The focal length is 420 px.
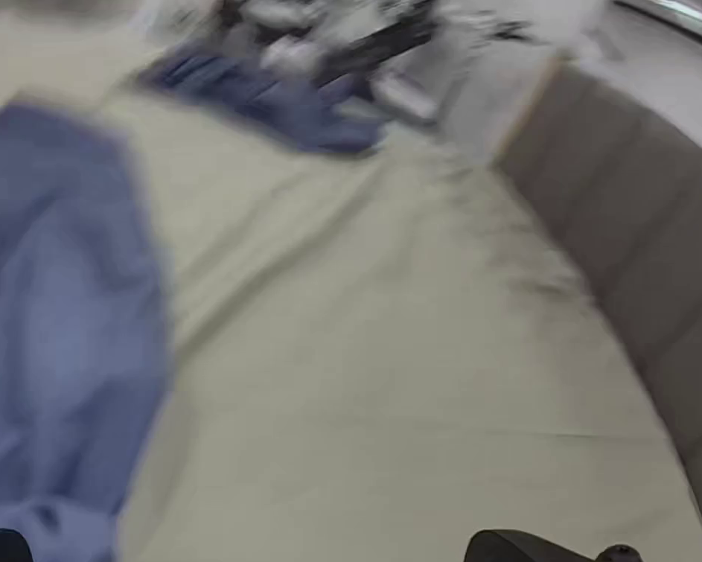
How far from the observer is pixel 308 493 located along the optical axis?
18.8 centimetres

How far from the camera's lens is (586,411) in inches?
16.51

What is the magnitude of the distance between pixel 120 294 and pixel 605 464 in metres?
0.461

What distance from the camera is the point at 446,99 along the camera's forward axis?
3.253 m

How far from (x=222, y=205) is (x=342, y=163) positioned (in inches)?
9.50

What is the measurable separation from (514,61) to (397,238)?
9.077 feet

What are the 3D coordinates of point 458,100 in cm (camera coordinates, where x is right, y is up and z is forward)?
(87.1, 138.6, 309.4)

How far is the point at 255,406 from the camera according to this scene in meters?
0.209

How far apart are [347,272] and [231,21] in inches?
148.92

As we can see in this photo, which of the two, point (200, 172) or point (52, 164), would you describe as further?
point (200, 172)

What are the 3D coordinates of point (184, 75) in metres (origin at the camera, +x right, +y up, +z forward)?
(-0.199, 0.277, 0.489)

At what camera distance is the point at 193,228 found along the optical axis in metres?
0.288

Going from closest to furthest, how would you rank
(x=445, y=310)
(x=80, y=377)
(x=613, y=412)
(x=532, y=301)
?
1. (x=80, y=377)
2. (x=445, y=310)
3. (x=613, y=412)
4. (x=532, y=301)

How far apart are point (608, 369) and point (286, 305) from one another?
20.08 inches

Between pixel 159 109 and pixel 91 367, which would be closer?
pixel 91 367

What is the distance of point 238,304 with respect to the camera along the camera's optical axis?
0.837ft

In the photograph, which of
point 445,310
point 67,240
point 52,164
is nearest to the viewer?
point 67,240

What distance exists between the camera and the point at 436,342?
344 mm

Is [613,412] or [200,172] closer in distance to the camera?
[200,172]

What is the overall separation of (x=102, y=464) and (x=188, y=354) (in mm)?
81

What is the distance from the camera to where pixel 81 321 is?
172 mm

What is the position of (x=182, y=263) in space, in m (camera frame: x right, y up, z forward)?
(-0.106, 0.013, 0.256)

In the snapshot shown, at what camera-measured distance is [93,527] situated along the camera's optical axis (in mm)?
116
